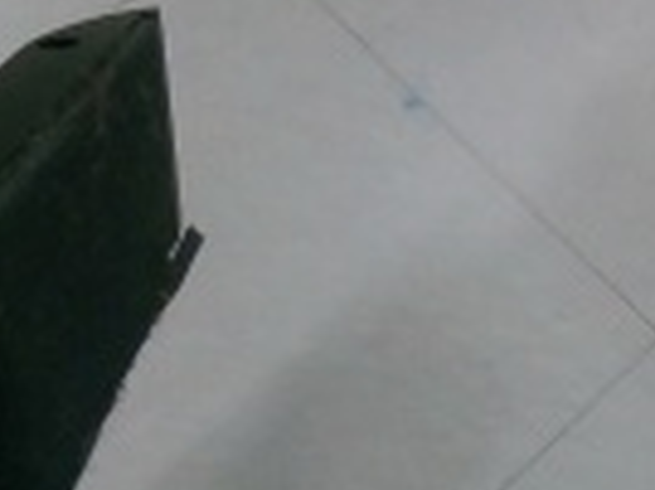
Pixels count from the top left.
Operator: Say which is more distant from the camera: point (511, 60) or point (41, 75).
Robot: Point (511, 60)
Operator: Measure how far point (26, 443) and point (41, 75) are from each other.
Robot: Approximately 1.3 inches
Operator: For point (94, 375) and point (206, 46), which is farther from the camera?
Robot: Point (206, 46)
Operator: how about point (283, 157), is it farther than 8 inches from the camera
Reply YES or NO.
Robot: NO
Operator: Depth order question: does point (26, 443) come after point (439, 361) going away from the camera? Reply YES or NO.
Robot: NO
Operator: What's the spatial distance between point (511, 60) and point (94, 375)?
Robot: Approximately 3.5 inches
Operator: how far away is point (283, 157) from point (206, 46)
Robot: Approximately 0.9 inches
